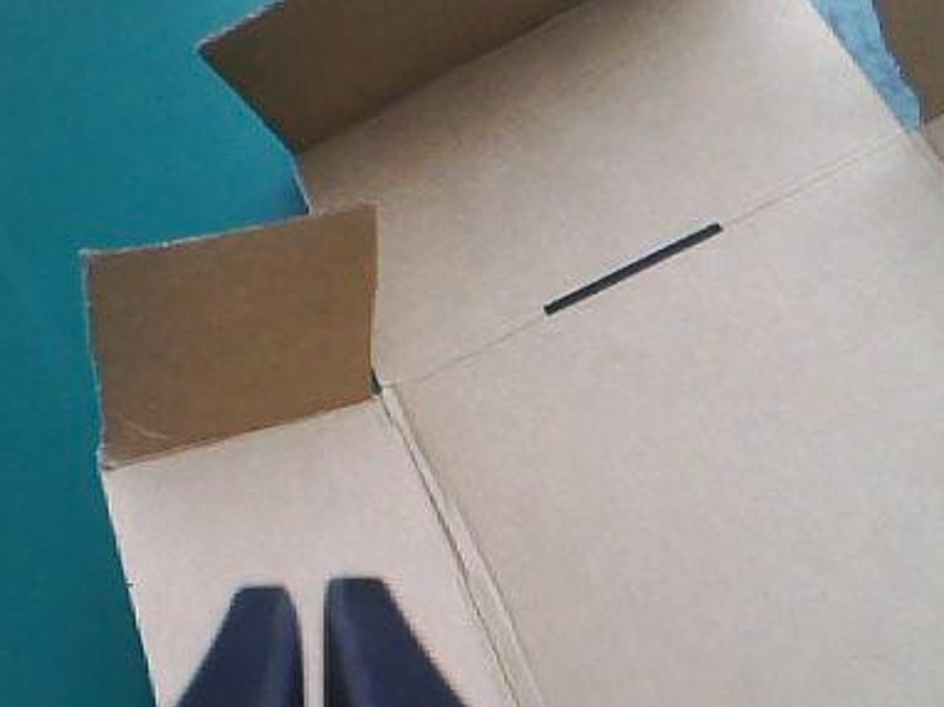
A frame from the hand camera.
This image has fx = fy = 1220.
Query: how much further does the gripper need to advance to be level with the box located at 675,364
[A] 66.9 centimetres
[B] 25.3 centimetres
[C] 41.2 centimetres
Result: B
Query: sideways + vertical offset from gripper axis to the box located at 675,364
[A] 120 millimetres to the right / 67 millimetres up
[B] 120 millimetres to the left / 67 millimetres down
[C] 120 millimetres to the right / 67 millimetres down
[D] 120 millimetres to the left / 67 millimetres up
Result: C
